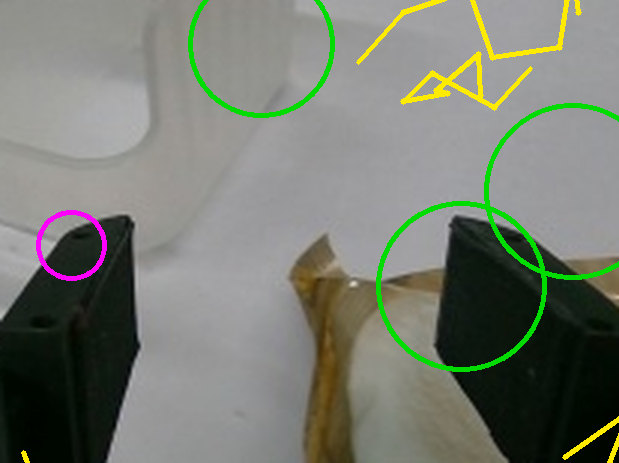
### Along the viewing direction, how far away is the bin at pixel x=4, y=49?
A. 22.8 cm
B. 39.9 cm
A

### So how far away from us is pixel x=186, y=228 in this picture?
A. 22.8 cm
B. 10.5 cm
A

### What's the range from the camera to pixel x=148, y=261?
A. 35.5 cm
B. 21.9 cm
B

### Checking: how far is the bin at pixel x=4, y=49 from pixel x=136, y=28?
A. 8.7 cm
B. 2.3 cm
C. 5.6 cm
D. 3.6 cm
A

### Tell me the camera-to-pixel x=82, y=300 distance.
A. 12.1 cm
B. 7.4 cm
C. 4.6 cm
B

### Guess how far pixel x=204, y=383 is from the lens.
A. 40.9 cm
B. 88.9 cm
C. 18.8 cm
C

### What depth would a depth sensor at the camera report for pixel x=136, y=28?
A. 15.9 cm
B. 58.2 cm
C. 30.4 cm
C

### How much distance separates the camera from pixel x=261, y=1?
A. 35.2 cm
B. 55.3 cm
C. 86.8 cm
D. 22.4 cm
D

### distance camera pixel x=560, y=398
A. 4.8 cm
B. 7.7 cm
B

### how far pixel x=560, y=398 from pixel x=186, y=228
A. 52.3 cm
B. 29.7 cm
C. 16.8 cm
C

